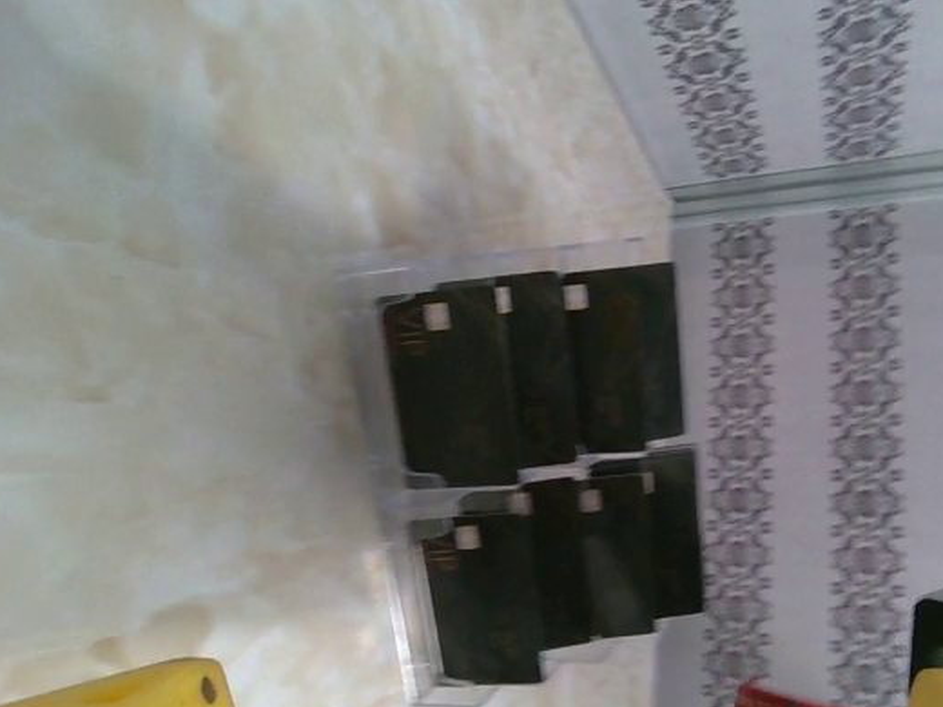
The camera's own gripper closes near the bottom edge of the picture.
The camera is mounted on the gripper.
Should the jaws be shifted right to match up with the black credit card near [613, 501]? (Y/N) Y
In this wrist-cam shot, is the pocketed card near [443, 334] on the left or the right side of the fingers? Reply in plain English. Relative to my fingers, the pocketed card near [443, 334] is on my left.
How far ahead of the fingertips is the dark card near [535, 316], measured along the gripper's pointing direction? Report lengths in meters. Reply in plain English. Along the tool axis, the dark card near [535, 316] sits beyond the tool tip by 0.226m.
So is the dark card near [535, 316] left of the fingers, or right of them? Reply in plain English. The lateral correction needed for the dark card near [535, 316] is to the left.
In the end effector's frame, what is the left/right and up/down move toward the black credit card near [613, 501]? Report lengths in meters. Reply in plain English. To line the gripper up with the black credit card near [613, 501] in its own frame, it should move 0.022m right and 0.105m down.
